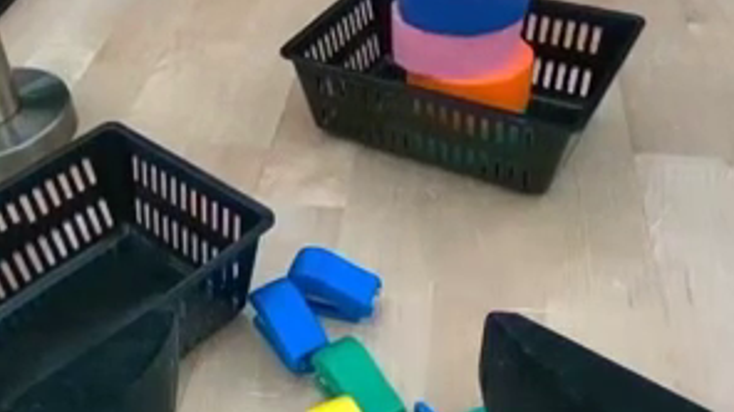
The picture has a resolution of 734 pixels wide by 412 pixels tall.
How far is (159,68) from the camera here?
1.703 ft

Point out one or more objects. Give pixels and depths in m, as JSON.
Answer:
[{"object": "basket", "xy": [574, 55], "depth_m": 0.449}]

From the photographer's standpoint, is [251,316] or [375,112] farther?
[375,112]

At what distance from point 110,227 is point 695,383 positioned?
0.864 ft

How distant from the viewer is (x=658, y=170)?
0.428 metres

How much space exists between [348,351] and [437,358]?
0.148 feet

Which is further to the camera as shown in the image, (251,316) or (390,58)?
(390,58)

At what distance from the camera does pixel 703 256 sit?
0.380 m

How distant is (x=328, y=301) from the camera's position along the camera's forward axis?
34.5cm

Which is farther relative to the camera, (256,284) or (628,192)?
(628,192)

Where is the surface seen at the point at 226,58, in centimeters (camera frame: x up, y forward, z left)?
(9.8, 52.7, 9.4)

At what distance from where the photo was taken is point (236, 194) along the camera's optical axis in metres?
0.331

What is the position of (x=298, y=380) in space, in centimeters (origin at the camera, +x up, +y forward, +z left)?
(-7.1, 32.7, 2.9)

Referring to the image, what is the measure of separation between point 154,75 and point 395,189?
19.5 cm

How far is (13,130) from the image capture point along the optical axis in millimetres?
439

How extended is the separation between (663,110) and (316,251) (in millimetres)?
230

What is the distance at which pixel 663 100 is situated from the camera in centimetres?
47.5

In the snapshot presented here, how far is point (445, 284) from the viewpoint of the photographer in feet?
1.207
